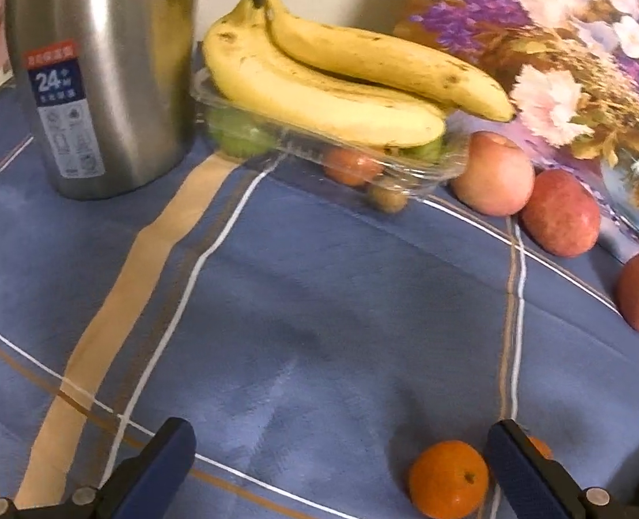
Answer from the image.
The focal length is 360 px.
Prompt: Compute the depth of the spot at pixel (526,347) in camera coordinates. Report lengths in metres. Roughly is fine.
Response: Around 0.20 metres.

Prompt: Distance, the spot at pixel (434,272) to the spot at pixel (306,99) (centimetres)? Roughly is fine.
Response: Around 14 centimetres.

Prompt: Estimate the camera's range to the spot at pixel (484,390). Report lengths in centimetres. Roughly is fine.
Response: Around 18 centimetres.

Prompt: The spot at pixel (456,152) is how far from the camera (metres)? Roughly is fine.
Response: Around 0.21 metres.

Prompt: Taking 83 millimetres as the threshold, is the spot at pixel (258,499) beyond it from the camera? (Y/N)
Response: Y.

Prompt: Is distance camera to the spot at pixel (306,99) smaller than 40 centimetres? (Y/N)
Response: Y.

